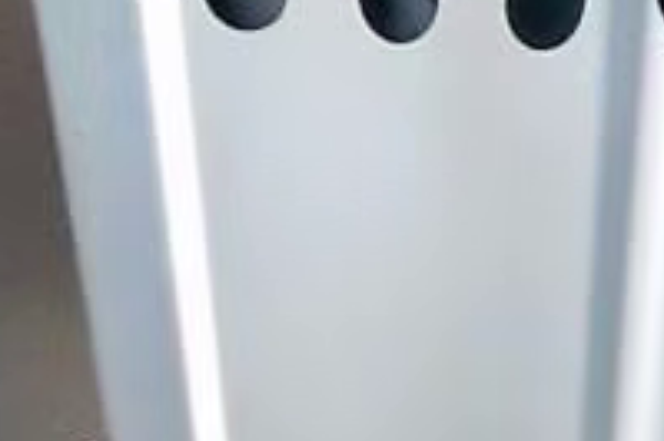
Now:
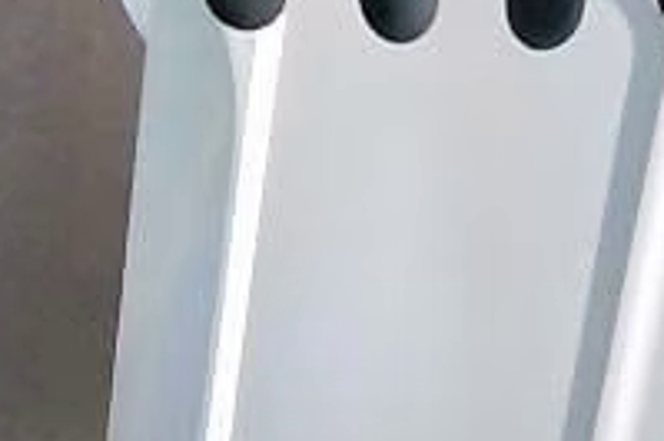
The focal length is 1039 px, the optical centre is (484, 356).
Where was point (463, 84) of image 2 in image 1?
out of view
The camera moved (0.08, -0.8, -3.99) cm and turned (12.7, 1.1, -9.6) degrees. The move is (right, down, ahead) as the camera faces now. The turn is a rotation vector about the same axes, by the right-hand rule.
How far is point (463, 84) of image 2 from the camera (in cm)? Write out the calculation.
In image 1: out of view, so can't triangulate
Estimated depth: about 26.4 cm
